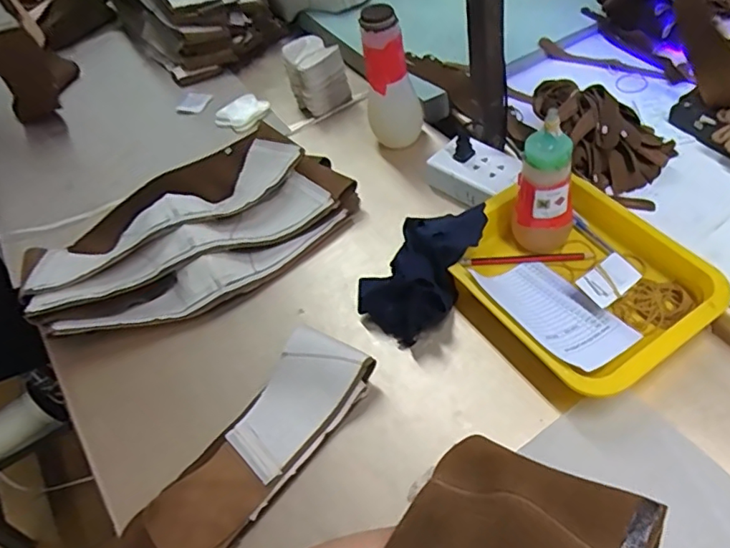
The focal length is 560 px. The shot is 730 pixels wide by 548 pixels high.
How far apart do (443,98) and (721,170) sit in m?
0.373

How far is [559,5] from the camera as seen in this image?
1.066 meters

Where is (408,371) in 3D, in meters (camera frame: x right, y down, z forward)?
(0.044, 0.095, 0.536)

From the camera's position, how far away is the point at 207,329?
2.018 ft

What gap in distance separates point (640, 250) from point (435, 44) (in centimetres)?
66.2

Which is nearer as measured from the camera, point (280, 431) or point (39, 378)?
point (280, 431)

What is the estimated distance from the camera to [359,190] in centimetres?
70.6

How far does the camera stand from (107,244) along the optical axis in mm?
711

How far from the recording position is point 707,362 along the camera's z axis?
0.466 meters

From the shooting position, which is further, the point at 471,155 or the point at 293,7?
the point at 293,7

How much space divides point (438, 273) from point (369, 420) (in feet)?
0.525

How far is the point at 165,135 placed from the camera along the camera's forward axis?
0.923 m

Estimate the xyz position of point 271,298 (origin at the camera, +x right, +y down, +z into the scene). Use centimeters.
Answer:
(-9.7, 2.8, 62.9)

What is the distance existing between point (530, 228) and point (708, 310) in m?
0.199

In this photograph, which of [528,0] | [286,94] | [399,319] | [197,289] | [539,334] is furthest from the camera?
[528,0]

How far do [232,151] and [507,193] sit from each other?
1.133 ft

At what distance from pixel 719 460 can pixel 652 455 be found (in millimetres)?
53

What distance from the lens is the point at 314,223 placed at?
2.200 feet

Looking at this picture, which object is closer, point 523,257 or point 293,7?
point 523,257

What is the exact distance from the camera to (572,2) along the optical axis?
3.489 ft

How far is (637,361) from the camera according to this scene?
17.47 inches

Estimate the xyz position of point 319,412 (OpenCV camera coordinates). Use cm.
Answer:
(-3.8, 12.5, 50.3)

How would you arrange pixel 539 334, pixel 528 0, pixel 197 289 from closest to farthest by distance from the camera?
pixel 539 334 → pixel 197 289 → pixel 528 0
